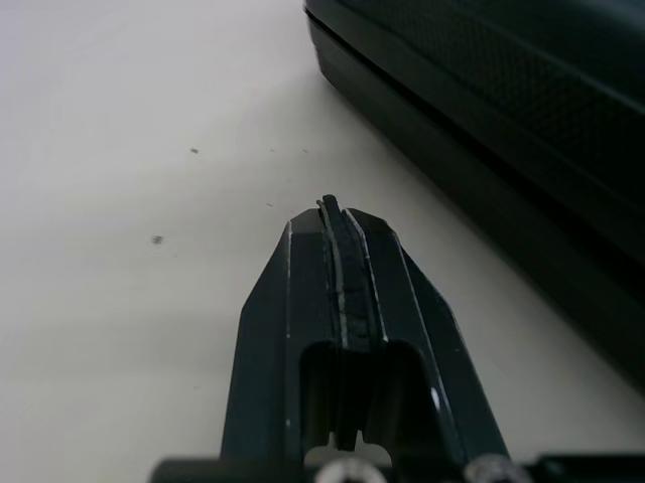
Question: What's the depth of the spot at x=540, y=324 in this frame?
A. 97 mm B. 67 mm C. 46 mm D. 142 mm
Answer: A

Question: How much farther from the camera is the spot at x=420, y=207 than the spot at x=309, y=258?
A. 27 mm B. 55 mm
Answer: B

Question: What distance separates the spot at x=520, y=318 from the camera?
A. 198 mm B. 99 mm
Answer: B

Question: If you stretched a string from the spot at x=325, y=263 straight to the spot at x=540, y=324, how long would it be?
A. 65 mm B. 46 mm
Answer: A

Question: I want to know how far the spot at x=297, y=276 is from the camera.
A. 40 mm B. 159 mm C. 64 mm D. 101 mm
Answer: C

Question: How long would a straight line from the spot at x=520, y=318 to the spot at x=383, y=256 be?
A. 177 mm B. 326 mm C. 97 mm D. 53 mm
Answer: D

Question: Straight-line distance, the spot at x=420, y=207 to the spot at x=309, y=258?
A. 300 mm B. 65 mm C. 643 mm D. 140 mm
Answer: B

